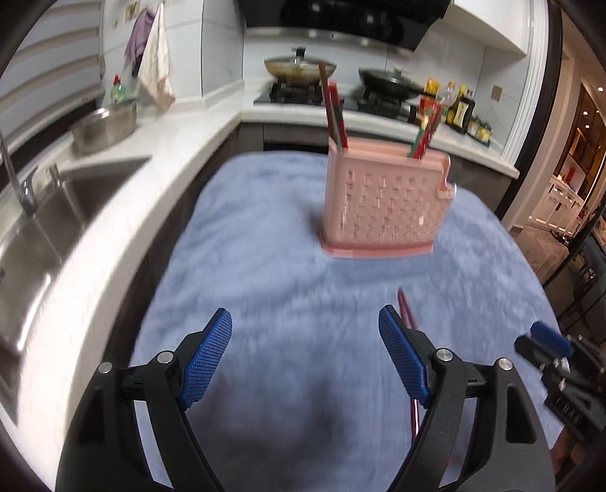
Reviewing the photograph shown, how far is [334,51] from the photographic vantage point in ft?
3.056

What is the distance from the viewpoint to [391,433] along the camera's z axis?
16.2 cm

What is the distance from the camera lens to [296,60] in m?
0.732

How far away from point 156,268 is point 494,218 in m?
0.756

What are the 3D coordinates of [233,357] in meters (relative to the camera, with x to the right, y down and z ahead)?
(-0.070, 0.113, 0.208)

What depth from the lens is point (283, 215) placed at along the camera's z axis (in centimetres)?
37.7

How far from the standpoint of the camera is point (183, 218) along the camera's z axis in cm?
41.7

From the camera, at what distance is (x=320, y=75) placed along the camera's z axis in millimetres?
215

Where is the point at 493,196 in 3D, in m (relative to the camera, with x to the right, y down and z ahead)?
(1.001, -0.257, 0.903)

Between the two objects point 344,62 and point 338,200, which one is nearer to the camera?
point 338,200

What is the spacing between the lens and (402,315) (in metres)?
0.259

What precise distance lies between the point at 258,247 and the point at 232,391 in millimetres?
195

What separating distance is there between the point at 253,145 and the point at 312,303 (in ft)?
2.350

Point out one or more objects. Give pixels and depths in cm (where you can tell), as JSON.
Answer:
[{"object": "blue fuzzy cloth", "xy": [265, 273], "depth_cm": 29.3}, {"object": "steel sink", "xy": [46, 227]}, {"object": "pink slotted utensil holder", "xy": [383, 204], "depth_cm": 27.1}]

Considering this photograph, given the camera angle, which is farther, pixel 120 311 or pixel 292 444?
pixel 120 311

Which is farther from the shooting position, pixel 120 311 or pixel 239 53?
pixel 239 53

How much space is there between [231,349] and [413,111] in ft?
3.738

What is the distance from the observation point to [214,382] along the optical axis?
0.610ft
